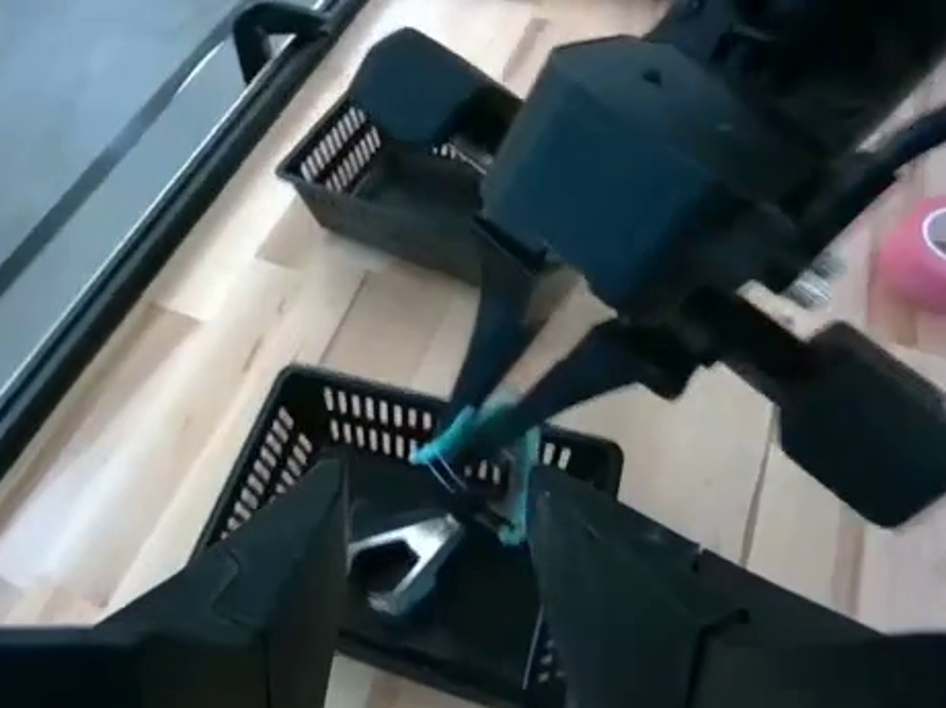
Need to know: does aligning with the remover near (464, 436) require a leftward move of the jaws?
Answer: no
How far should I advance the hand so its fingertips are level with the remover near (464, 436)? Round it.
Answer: Around 11 centimetres forward.
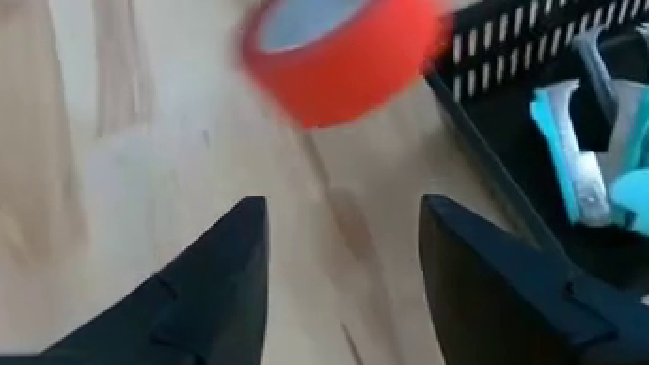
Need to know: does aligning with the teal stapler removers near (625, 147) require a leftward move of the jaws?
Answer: no
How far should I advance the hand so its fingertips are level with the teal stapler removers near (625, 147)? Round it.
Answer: Around 11 centimetres forward.
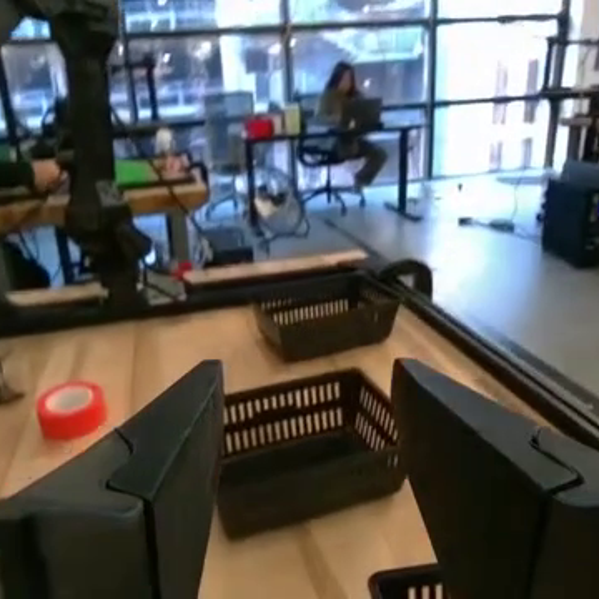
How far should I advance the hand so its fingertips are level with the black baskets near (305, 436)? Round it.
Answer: Around 29 centimetres forward.
